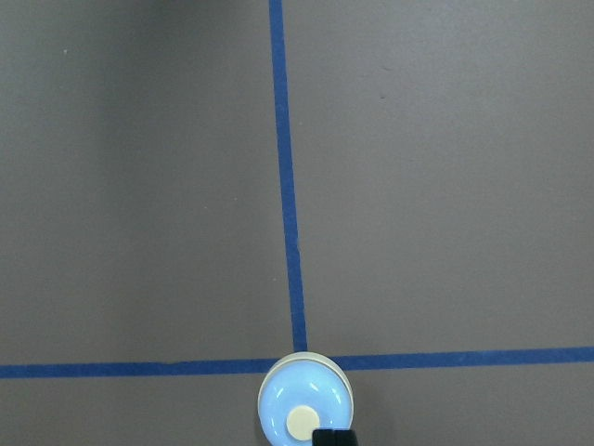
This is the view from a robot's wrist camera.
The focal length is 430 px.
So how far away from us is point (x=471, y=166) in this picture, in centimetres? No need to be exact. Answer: 30
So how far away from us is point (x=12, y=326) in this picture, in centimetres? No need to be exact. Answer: 33
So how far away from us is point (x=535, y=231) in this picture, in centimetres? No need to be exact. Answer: 29
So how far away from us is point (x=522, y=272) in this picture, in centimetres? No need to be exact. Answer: 29
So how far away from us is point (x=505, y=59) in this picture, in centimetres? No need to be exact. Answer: 30
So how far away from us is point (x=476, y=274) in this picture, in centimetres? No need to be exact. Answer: 30
